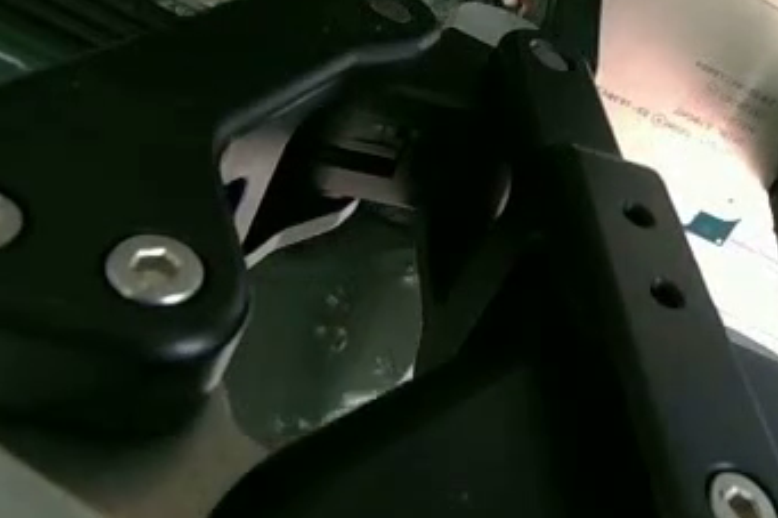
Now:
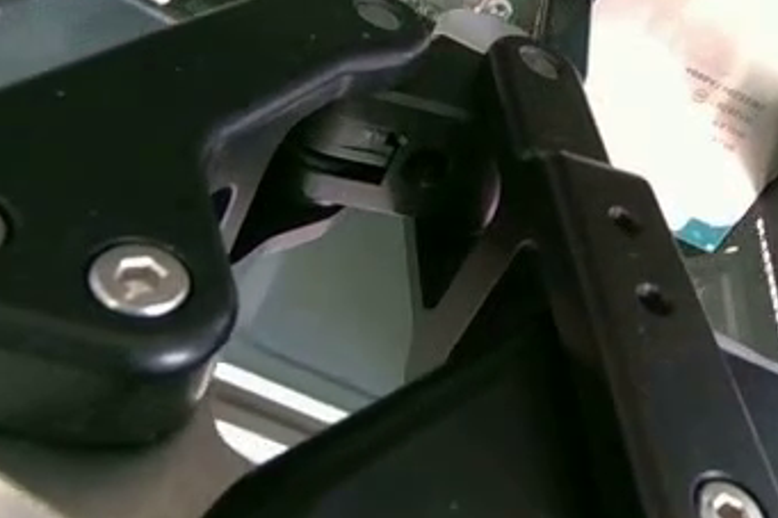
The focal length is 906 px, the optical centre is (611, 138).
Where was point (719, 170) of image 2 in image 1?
moved
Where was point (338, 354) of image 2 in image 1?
hidden
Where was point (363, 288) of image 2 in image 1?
hidden
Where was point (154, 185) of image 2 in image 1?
on the gripper
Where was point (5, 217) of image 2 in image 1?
on the gripper
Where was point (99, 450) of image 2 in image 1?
on the gripper
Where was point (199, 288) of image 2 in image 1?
on the gripper
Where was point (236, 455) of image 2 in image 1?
on the gripper
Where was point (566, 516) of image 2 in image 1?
on the gripper
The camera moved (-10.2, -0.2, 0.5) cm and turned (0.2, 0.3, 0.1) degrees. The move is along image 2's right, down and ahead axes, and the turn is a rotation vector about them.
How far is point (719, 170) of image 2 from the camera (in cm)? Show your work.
Same point in image 1: it moved, so can't triangulate
Depth by eye ≈ 15.6 cm
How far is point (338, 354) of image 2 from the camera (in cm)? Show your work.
Same point in image 1: hidden, so can't triangulate
Depth by eye ≈ 25.2 cm
